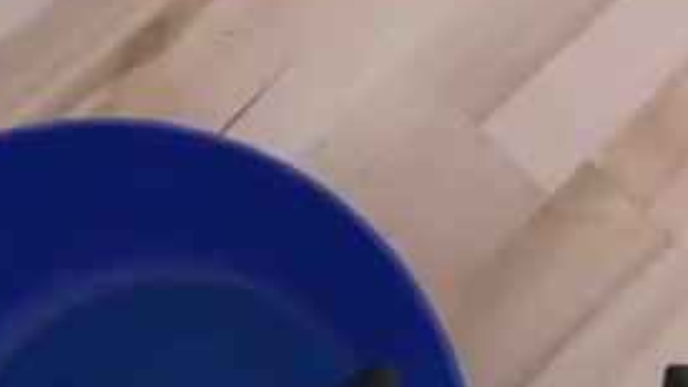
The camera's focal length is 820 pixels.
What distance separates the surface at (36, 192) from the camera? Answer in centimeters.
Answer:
I'd estimate 14.8 cm.
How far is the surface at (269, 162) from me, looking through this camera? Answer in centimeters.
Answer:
About 13.7 cm.
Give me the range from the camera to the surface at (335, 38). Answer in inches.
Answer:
I'd estimate 7.4 in.
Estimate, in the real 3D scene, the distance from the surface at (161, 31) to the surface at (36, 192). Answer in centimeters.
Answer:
Looks like 5.6 cm.
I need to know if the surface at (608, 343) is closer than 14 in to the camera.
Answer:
Yes.
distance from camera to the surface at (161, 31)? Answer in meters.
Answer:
Close to 0.190 m.
